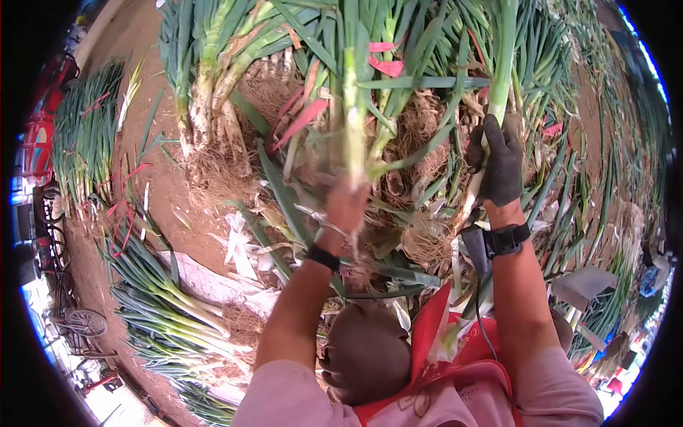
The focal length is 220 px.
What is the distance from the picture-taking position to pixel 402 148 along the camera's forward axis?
18.63 inches

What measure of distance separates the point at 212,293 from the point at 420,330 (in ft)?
2.510

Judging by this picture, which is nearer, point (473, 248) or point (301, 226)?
point (473, 248)

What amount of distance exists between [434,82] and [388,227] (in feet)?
1.251

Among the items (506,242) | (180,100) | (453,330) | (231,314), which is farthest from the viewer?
(231,314)

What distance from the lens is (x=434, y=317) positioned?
9.85 inches

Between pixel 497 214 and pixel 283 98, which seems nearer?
pixel 497 214

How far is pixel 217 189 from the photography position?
1.253 ft

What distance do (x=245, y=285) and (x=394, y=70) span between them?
0.770 meters

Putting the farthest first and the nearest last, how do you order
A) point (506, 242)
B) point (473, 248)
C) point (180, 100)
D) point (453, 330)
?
point (453, 330) > point (180, 100) > point (473, 248) > point (506, 242)

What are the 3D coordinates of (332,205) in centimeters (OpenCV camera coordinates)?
(-2.9, 0.0, 39.5)

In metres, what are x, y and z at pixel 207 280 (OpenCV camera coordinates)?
(-0.522, 0.276, 0.660)

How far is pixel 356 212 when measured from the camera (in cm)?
39.1

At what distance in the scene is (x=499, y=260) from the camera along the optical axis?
24.4cm

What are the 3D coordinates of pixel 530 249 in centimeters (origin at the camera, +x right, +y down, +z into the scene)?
(24.0, 5.8, 20.9)

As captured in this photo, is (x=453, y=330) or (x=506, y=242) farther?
(x=453, y=330)

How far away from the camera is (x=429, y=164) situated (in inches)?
19.51

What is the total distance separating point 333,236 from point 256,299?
0.476m

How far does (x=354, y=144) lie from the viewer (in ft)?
1.330

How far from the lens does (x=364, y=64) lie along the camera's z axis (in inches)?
15.27

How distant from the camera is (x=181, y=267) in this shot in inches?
26.26

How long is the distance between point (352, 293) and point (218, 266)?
1.634 ft

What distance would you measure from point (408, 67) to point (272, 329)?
574 millimetres
